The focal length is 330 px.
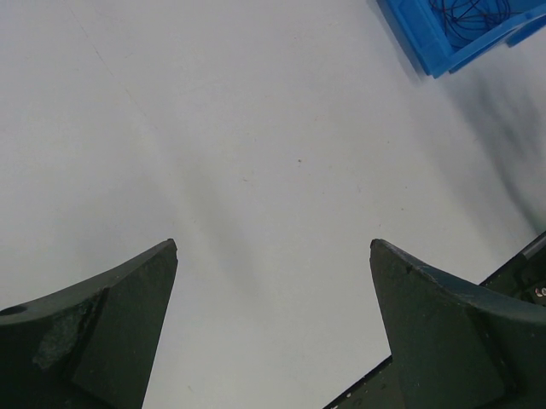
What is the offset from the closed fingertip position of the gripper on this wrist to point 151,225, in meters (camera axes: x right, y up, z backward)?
(-0.124, -0.001, -0.187)

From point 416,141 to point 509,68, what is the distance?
229 mm

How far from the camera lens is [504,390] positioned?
0.066m

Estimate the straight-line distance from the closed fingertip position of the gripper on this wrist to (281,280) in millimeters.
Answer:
221

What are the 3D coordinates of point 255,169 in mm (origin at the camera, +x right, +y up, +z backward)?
(-23, 42, -375)

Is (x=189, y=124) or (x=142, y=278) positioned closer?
(x=142, y=278)

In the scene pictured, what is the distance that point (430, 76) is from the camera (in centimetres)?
46.6

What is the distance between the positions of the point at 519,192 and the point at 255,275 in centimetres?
40.2

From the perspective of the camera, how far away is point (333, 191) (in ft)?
1.298

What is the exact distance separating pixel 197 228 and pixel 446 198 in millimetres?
322

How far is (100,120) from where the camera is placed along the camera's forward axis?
340 mm

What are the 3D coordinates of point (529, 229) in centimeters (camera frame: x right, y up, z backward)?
(35.8, -3.2, -46.6)

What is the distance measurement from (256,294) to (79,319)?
28.4 centimetres

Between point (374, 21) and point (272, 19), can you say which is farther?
point (374, 21)

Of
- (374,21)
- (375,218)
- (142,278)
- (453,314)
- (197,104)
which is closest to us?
(453,314)

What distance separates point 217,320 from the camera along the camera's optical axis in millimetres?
337

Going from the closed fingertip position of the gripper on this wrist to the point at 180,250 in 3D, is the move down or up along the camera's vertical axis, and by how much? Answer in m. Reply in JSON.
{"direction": "down", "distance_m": 0.026}

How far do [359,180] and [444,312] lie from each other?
334 mm

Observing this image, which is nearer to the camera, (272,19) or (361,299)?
(361,299)

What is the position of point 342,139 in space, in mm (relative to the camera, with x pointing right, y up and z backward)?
(82, 84, -411)

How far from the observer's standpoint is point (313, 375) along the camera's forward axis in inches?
13.88

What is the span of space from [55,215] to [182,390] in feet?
0.680

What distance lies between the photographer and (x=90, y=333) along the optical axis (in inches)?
3.18

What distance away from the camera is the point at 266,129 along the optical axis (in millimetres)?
387

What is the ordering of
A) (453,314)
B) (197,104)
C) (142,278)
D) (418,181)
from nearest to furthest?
(453,314)
(142,278)
(197,104)
(418,181)

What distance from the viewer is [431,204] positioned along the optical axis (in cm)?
42.9

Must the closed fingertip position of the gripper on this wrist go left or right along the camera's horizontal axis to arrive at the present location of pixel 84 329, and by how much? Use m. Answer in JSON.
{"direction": "left", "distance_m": 0.043}
